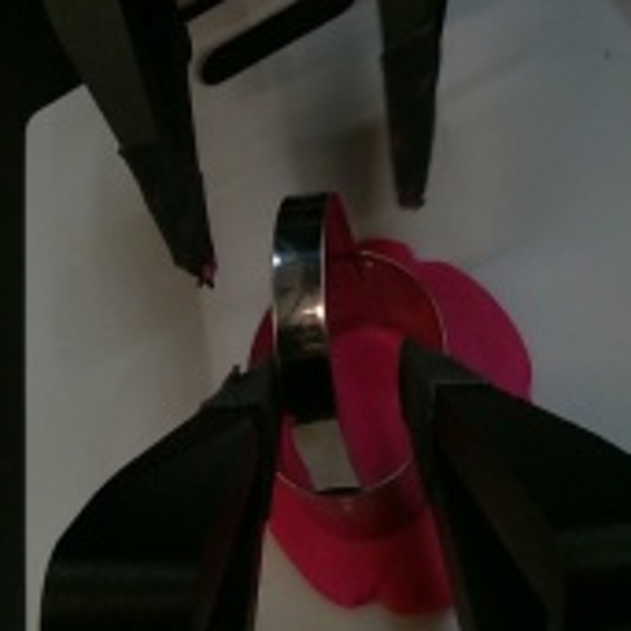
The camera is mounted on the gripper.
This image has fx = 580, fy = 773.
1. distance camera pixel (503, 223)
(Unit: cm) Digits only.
21.3
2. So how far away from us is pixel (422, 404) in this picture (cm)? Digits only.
12.6
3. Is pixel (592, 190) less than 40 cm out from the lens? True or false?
true
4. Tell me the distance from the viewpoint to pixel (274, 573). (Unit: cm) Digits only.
18.8
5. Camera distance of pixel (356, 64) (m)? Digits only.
0.265
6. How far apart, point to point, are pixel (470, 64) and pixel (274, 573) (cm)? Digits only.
17.4
